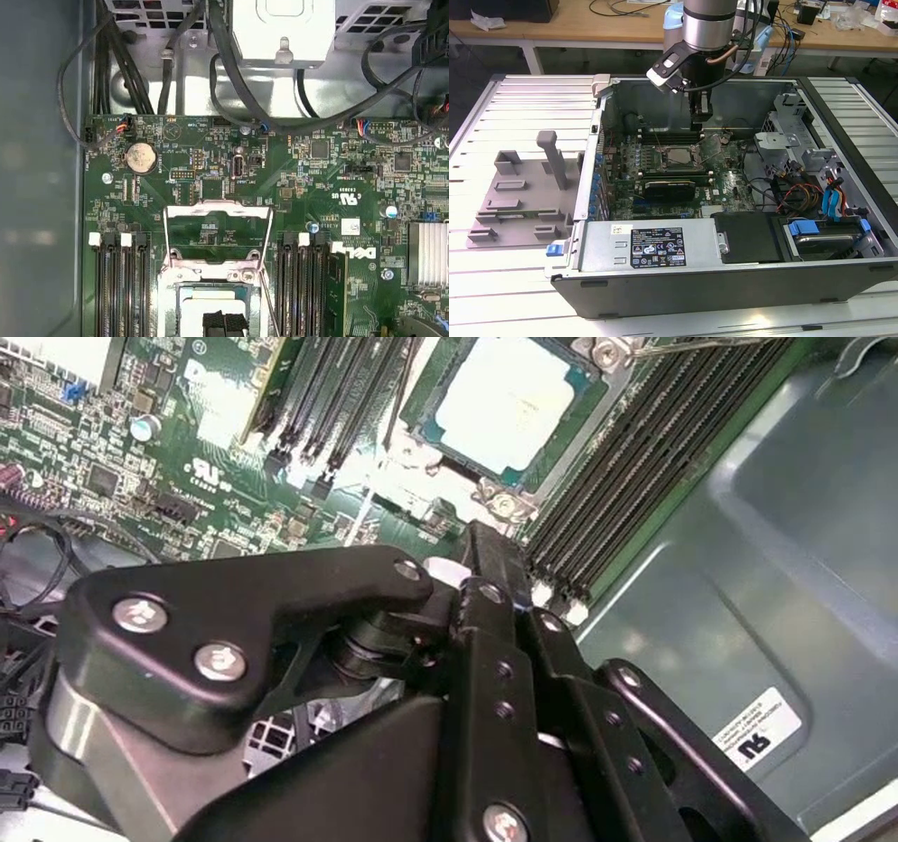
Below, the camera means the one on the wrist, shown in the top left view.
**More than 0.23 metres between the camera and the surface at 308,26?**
no

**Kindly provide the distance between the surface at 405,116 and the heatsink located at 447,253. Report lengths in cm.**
10.1 centimetres

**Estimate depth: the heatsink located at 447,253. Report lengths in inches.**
9.6 inches

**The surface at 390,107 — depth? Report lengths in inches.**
10.8 inches

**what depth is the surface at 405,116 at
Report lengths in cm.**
27.3 centimetres

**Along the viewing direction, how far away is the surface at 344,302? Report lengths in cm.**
21.5 centimetres

